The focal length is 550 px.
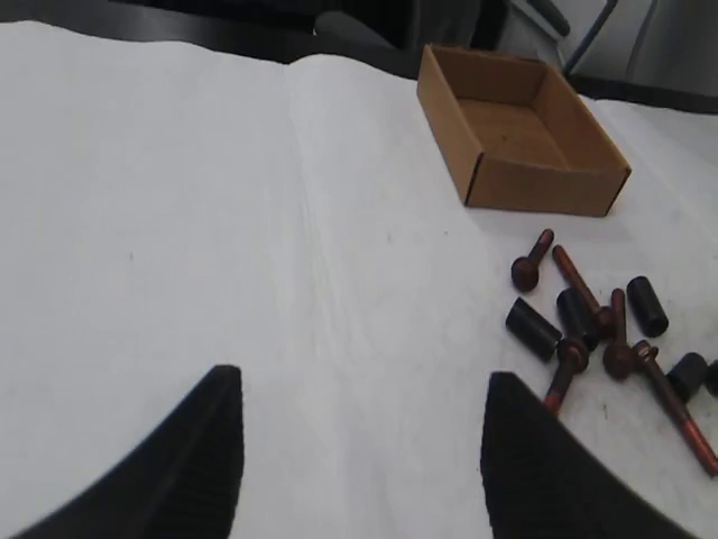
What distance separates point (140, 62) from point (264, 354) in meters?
0.313

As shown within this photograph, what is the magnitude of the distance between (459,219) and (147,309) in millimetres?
207

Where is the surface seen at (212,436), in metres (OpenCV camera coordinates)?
(-0.025, 0.033, 0.095)

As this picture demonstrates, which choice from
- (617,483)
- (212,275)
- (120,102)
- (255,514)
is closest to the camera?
(617,483)

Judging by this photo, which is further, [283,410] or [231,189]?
[231,189]

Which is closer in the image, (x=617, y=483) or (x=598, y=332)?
(x=617, y=483)

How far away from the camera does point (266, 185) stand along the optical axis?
36.4 centimetres

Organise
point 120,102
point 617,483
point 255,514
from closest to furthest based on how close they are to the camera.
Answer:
point 617,483 < point 255,514 < point 120,102

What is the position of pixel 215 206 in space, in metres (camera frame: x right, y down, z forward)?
(-0.088, -0.024, 0.338)

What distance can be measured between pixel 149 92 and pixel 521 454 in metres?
0.409

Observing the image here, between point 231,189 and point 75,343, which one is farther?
point 231,189

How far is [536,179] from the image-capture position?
1.228 ft

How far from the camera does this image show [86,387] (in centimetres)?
23.3

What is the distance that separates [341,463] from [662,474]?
148 millimetres

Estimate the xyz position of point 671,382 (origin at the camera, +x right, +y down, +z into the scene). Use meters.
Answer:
(0.161, 0.071, 0.290)

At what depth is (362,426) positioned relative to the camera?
9.58 inches

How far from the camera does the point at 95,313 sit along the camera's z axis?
0.262 metres

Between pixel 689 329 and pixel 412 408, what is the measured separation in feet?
0.621

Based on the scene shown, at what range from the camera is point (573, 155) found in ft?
1.444

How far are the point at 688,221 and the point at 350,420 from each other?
1.069ft

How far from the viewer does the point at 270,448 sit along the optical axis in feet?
0.749

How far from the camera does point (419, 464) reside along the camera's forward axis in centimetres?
23.5

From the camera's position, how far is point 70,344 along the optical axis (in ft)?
0.813
